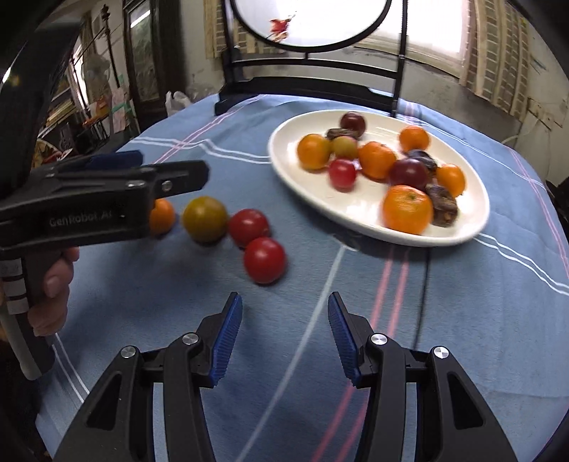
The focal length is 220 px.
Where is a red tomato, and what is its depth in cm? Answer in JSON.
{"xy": [263, 257], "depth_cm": 14.0}
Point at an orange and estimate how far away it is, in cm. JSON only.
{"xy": [405, 209], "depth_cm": 14.5}
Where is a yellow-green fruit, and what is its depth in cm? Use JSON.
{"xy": [204, 219], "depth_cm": 16.0}
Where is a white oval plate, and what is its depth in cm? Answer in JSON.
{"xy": [354, 209], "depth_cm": 18.6}
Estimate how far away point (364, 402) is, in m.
0.099
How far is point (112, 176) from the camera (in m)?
0.063
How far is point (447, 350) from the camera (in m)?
0.061
